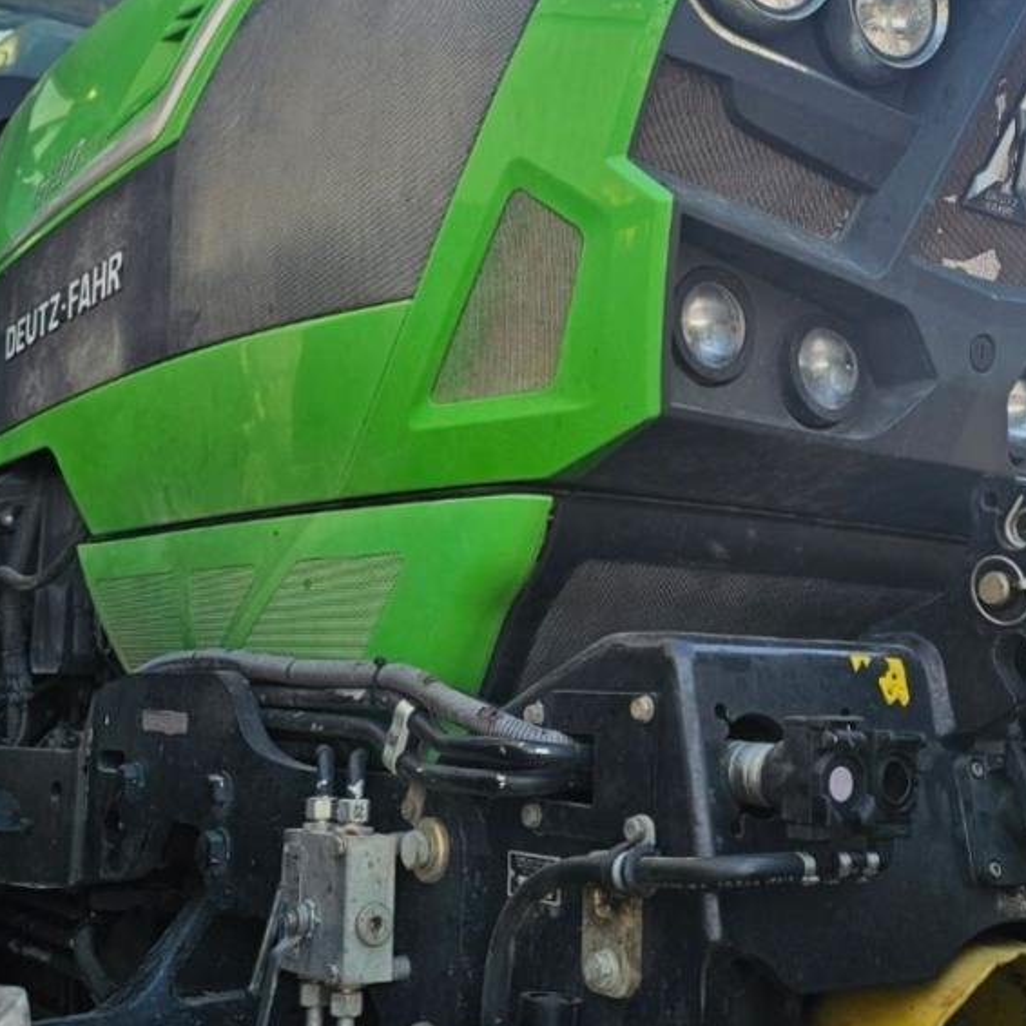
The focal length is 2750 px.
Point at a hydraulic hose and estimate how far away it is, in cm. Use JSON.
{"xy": [385, 687], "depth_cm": 272.0}
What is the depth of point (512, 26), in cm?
277.0
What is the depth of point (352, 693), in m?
2.778
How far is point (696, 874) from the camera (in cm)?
233.3
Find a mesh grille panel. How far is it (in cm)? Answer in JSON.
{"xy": [370, 80], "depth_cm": 291.8}
